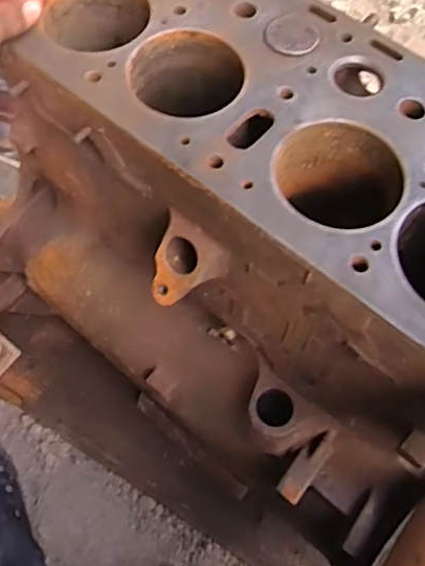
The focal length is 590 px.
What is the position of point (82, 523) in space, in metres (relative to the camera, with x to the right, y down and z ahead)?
(-0.153, 0.280, 0.731)

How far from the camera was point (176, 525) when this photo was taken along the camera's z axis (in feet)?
2.411

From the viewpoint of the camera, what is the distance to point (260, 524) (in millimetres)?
709

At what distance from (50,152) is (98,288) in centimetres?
16.2

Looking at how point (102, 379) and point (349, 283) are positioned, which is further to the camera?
point (102, 379)

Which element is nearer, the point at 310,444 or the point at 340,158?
the point at 340,158

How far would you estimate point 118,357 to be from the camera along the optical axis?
2.079 feet

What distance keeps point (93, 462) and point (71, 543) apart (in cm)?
8.9

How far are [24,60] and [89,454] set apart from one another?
0.518 metres

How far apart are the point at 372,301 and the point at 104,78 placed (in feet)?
0.739

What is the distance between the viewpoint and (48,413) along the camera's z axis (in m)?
0.769

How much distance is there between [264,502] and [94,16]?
0.552m

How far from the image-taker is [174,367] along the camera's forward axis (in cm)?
58.9

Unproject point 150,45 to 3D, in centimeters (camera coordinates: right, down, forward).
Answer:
(-4.4, -16.9, 40.5)

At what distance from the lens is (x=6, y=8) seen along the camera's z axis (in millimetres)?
361

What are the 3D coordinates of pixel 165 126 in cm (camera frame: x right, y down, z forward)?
(-2.9, -10.1, 36.8)

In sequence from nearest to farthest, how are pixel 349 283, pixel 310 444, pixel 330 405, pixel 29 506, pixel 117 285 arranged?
1. pixel 349 283
2. pixel 330 405
3. pixel 310 444
4. pixel 117 285
5. pixel 29 506

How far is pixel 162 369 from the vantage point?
1.950 feet

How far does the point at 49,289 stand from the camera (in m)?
0.653

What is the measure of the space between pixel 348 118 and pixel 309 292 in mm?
116

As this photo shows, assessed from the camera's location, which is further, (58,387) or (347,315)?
(58,387)

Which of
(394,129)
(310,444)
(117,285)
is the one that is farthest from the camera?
(117,285)

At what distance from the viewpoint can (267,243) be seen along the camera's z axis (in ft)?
1.145
